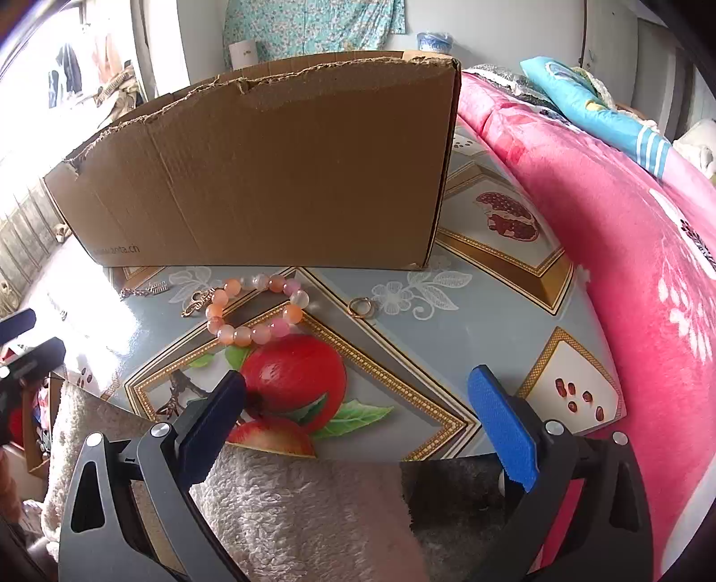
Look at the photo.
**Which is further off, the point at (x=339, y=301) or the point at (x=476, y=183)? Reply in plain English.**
Given the point at (x=339, y=301) and the point at (x=476, y=183), the farther one from the lens is the point at (x=476, y=183).

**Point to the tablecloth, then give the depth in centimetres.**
(x=447, y=340), 12.9 centimeters

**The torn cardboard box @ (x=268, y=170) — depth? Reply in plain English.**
The camera depth at the torn cardboard box @ (x=268, y=170) is 11.1 centimeters.

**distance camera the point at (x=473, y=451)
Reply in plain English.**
By my estimate, the point at (x=473, y=451) is 9.5 centimeters from the camera.

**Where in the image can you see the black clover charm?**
This image doesn't seem to have a black clover charm in it.

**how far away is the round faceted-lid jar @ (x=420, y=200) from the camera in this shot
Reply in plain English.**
I can't tell, because I don't see any round faceted-lid jar.

